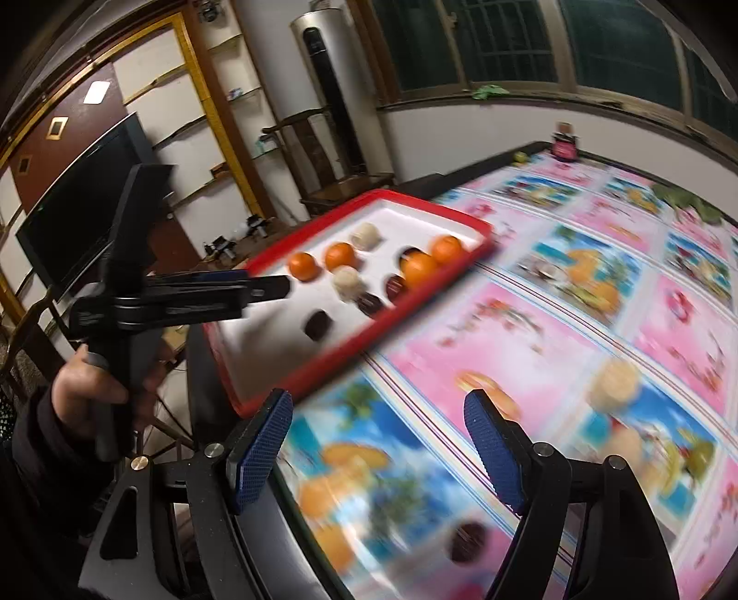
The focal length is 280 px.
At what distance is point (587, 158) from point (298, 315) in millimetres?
709

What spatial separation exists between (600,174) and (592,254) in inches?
13.21

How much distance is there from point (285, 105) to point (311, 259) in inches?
75.24

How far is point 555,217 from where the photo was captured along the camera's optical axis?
0.309 m

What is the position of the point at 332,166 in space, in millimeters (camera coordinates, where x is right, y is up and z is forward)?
(-284, 951, 1599)

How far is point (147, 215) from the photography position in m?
0.117

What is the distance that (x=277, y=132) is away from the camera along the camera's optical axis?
1.401 m

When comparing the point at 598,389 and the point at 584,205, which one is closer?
the point at 598,389

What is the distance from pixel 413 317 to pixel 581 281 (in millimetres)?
172

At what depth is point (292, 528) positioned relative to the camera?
0.141 metres

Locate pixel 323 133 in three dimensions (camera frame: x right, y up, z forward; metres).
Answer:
(-0.362, 1.234, 1.587)

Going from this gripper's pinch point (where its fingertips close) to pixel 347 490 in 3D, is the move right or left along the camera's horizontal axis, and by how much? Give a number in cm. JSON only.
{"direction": "left", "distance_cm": 2.0}

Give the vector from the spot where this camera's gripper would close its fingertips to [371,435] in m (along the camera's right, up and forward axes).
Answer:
(-0.005, -0.043, 0.052)

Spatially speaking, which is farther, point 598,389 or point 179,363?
point 179,363

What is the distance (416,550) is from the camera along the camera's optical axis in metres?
0.119

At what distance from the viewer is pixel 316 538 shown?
0.442ft

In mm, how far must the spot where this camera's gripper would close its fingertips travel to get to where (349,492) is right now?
80

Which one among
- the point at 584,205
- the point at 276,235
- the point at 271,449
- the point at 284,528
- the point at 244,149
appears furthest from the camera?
the point at 244,149

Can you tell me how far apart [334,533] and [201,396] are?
197 mm

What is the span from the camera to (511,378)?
18.3 centimetres

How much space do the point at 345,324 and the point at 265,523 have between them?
182mm

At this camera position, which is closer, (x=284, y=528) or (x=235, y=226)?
(x=284, y=528)

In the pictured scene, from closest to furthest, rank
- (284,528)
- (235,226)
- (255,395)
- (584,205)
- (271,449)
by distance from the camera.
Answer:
(271,449), (284,528), (255,395), (584,205), (235,226)

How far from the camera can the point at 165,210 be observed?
57.47 inches

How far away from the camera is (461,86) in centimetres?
122.8

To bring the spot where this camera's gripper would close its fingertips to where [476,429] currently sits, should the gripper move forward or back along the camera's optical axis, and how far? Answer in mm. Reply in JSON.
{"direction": "back", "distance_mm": 32}

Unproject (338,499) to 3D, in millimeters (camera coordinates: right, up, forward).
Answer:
(-25, -115, 152)
